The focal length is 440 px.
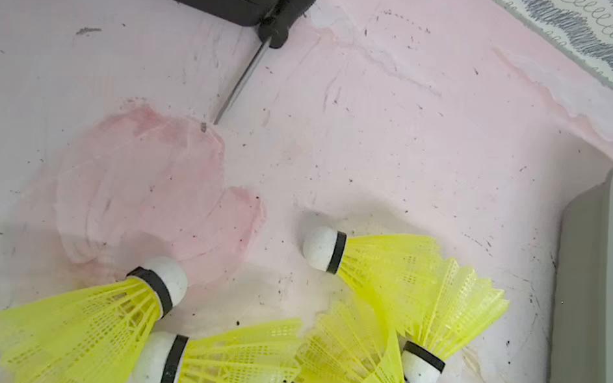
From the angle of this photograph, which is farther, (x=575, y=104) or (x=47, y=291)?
(x=575, y=104)

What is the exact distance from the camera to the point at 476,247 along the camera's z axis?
0.349 metres

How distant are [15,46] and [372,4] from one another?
0.264m

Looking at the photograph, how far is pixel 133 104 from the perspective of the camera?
0.265 meters

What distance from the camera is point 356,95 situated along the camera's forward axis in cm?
34.1

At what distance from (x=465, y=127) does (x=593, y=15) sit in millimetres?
258

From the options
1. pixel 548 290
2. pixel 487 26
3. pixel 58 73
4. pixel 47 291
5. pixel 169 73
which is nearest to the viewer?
pixel 47 291

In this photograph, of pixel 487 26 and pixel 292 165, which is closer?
pixel 292 165

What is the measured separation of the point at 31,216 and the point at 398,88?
0.883 ft

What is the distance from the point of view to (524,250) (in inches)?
14.59

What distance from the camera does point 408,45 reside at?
1.260ft

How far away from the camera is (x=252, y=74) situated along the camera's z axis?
0.305 m

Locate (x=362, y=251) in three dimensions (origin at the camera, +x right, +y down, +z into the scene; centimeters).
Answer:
(3.5, 3.4, 26.6)

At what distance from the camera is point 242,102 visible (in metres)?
0.296

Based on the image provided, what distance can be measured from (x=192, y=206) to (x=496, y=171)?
269 mm

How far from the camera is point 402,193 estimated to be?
0.333 metres

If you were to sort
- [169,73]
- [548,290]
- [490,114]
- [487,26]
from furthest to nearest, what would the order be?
1. [487,26]
2. [490,114]
3. [548,290]
4. [169,73]

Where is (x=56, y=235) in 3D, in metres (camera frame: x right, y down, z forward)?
(-0.124, 0.021, 0.229)

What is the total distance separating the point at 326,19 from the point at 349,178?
0.416ft

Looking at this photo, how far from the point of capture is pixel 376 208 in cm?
31.9

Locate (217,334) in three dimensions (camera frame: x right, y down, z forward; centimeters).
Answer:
(-4.4, 6.8, 22.6)

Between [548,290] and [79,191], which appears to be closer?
[79,191]

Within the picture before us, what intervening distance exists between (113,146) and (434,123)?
249 millimetres
